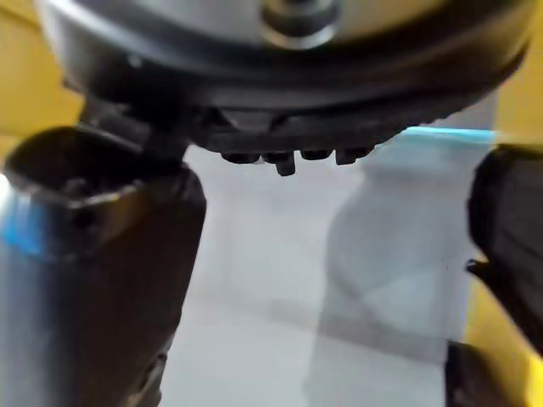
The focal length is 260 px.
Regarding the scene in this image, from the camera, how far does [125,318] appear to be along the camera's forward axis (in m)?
0.046

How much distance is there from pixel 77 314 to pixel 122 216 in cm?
1.6

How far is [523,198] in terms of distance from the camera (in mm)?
140

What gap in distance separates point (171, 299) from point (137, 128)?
0.037 m

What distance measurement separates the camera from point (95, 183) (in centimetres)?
3.9

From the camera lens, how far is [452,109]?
5.1cm

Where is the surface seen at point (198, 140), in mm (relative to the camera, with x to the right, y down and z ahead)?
(-16, -14, 54)

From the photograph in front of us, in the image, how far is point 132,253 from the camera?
0.044 m

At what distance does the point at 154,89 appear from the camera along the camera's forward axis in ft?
0.143

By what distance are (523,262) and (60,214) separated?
0.622 ft

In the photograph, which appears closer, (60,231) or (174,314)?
(60,231)

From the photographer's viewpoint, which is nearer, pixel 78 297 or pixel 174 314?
pixel 78 297

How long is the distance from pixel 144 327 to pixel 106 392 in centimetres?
1.2

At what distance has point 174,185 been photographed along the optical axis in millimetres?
49

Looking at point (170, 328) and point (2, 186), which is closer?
point (2, 186)

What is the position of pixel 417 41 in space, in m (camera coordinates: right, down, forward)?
(0.022, -0.026, 0.040)

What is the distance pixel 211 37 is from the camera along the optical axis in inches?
1.51

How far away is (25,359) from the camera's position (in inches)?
1.46

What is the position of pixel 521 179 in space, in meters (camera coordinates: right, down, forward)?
(0.138, -0.017, 0.143)

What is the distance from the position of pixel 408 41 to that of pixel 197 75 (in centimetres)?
3.4
